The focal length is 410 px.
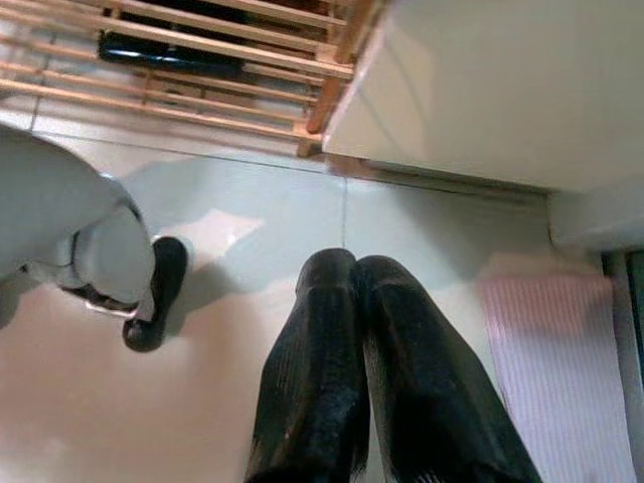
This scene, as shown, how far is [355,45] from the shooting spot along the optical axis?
1.603 feet

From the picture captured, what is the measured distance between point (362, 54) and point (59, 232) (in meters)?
0.39

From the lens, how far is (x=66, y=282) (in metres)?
0.33

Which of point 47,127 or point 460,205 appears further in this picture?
point 460,205

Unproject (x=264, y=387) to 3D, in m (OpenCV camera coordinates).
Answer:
(-0.009, 0.024, 0.064)

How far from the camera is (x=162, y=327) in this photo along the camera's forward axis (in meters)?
0.61

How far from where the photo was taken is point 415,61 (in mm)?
481

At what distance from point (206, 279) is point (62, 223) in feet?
1.35

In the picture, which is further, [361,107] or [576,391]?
[576,391]

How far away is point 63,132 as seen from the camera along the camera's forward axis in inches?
25.57

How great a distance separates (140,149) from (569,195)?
0.85 metres

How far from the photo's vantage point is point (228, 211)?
27.03 inches

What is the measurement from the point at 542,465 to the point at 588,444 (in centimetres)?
10.4

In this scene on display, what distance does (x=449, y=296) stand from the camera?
0.75m

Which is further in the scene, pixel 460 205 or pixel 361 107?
pixel 460 205

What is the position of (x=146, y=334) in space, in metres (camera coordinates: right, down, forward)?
(-0.252, 0.145, 0.588)

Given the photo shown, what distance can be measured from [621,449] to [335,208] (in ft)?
2.22

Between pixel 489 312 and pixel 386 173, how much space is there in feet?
1.07

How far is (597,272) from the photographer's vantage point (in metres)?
0.85

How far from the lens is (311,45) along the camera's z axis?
50.7 centimetres

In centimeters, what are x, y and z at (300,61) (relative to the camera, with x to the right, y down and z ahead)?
(-2.6, -23.1, 54.3)
